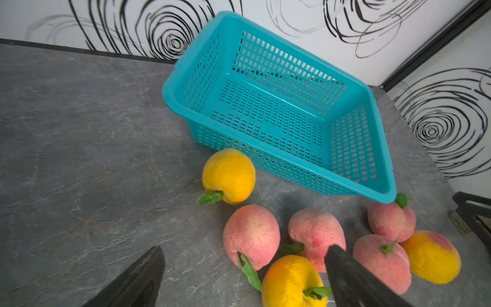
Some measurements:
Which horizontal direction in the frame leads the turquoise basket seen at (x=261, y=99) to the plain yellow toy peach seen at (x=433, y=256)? right
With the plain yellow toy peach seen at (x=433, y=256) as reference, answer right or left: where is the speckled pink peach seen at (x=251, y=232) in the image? left
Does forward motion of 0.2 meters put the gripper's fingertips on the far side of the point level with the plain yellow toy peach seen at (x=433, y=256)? yes
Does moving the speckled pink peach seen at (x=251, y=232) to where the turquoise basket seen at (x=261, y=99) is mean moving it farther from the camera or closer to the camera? farther
